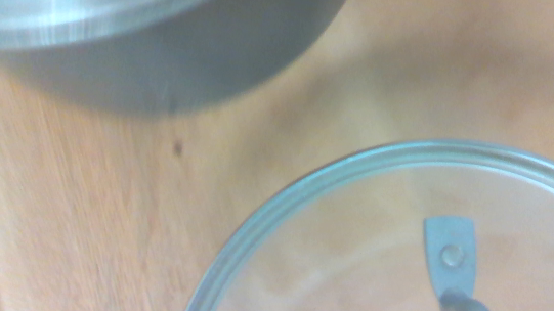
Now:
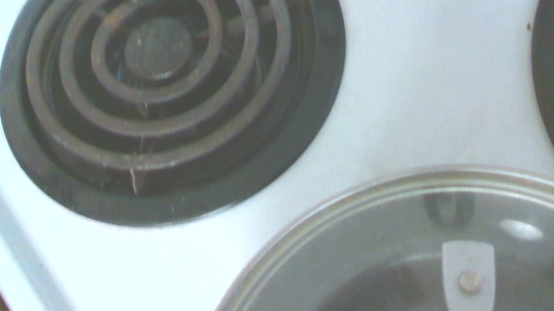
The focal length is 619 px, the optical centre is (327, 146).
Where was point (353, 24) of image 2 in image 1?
out of view
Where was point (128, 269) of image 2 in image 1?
out of view
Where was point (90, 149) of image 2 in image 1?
out of view
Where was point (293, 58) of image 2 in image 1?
out of view
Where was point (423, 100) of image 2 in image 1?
out of view
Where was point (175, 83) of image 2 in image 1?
out of view
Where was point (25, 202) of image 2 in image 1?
out of view
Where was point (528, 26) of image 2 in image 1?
out of view
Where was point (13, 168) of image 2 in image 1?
out of view
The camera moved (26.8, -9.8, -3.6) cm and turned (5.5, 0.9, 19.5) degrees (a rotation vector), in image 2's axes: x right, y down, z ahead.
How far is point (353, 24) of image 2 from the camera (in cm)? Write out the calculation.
In image 1: out of view, so can't triangulate
Depth ≈ 31.8 cm
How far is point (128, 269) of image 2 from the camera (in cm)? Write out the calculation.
In image 1: out of view, so can't triangulate
Depth ≈ 28.8 cm
